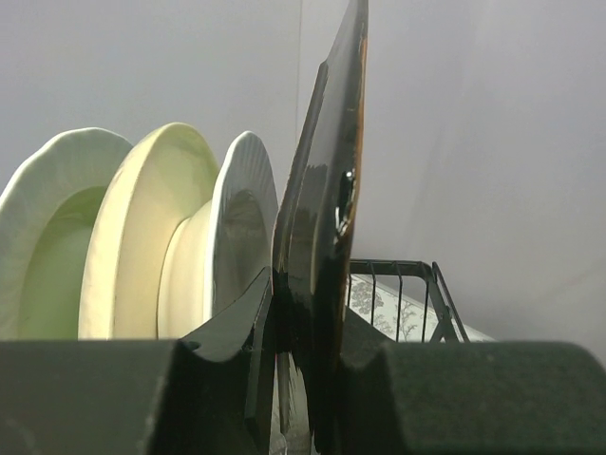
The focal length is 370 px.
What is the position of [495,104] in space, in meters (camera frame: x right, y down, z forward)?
(0.229, -0.147, 0.445)

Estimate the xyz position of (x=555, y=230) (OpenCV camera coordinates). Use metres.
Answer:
(0.320, 0.004, 0.474)

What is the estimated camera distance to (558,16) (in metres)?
0.378

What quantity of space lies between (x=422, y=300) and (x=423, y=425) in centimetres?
63.1

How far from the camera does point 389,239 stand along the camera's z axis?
63.4 cm

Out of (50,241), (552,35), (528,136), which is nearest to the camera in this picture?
(50,241)

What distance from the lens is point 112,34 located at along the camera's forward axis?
326 millimetres

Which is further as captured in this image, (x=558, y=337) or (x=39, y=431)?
(x=558, y=337)

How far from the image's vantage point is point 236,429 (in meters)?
0.061

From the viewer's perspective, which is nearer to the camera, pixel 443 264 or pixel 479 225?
pixel 479 225

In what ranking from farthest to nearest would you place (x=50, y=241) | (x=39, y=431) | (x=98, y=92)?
(x=98, y=92) → (x=50, y=241) → (x=39, y=431)

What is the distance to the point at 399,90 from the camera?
50.5 cm

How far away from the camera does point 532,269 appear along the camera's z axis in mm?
514

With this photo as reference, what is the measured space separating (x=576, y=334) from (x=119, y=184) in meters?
0.616

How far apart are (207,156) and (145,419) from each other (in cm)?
20.9

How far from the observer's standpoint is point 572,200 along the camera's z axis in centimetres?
44.7

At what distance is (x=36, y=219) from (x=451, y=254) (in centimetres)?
54.5

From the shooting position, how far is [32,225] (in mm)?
153

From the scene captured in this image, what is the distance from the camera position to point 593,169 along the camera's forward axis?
1.382 ft

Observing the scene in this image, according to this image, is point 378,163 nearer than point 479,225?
No

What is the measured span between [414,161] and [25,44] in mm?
458

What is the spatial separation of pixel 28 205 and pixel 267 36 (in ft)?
1.396

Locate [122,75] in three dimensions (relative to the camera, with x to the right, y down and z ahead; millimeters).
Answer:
(-170, -143, 345)
